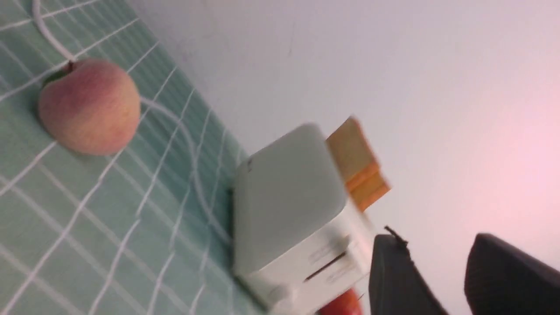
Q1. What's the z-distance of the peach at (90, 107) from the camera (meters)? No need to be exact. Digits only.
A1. 0.30

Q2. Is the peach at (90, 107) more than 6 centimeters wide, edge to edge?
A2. yes

